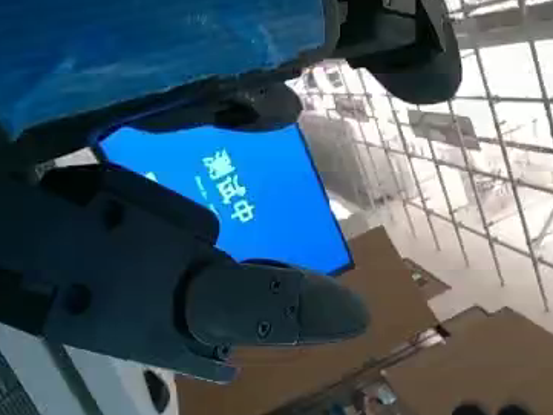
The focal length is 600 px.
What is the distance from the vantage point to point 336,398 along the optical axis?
10.824 ft

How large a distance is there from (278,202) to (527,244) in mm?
3141

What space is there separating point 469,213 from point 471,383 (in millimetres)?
2145

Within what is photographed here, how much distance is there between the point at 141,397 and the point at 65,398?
0.450 ft

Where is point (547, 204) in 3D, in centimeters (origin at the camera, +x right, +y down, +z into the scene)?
(175.9, -2.1, 374.1)

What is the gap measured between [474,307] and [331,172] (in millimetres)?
2361

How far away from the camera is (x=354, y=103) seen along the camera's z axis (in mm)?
5639

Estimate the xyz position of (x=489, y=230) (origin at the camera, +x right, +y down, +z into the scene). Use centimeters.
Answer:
(159.0, 17.1, 435.2)

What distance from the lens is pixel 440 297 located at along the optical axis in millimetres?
4297

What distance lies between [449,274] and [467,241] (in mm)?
342

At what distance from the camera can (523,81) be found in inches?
137.62

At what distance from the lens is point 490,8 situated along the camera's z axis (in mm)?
3386

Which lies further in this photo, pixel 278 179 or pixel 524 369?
pixel 524 369

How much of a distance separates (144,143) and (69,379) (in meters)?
0.420

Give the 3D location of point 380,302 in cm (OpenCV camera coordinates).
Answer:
(57.7, 52.6, 327.4)

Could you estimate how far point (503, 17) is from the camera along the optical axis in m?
3.230

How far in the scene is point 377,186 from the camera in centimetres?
573.9

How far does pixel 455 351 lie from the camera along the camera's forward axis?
2.992m

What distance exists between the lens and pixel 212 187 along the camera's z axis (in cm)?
115.9
